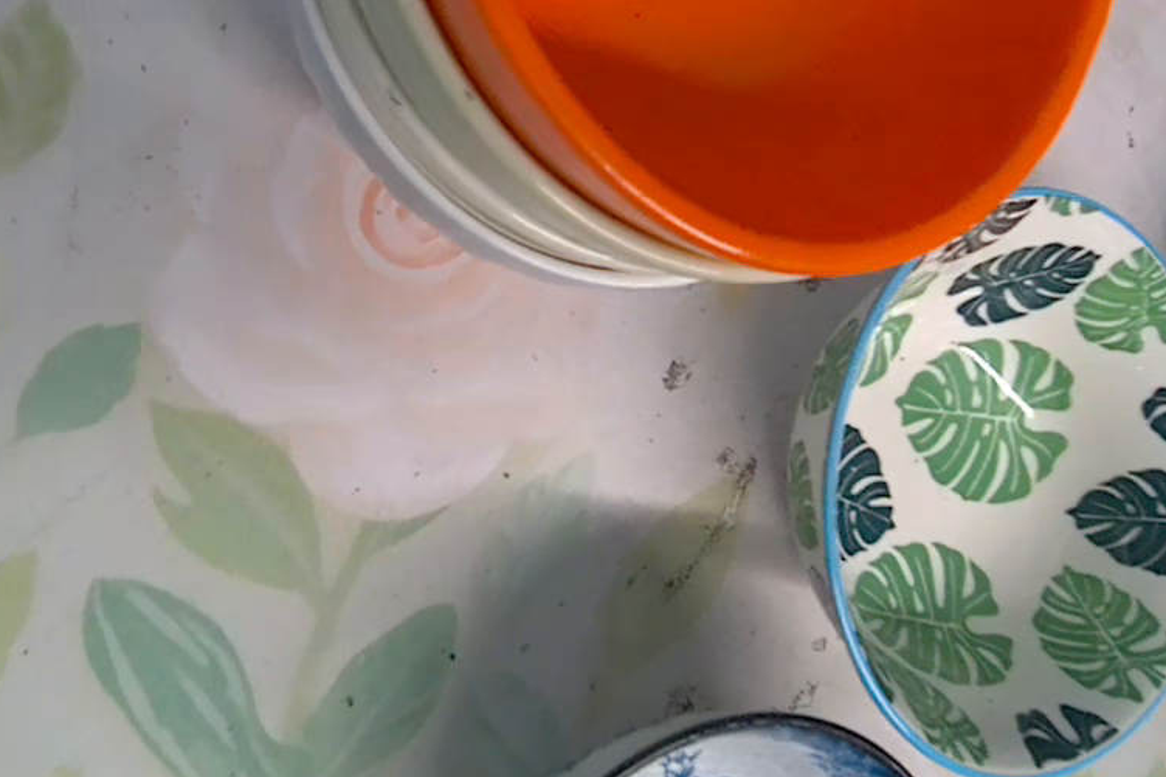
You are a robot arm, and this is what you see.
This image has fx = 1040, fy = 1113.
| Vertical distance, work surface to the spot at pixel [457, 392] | 0 cm |
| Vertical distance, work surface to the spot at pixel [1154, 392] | 4 cm |
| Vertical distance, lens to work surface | 22 cm |
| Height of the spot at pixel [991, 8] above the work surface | 10 cm |
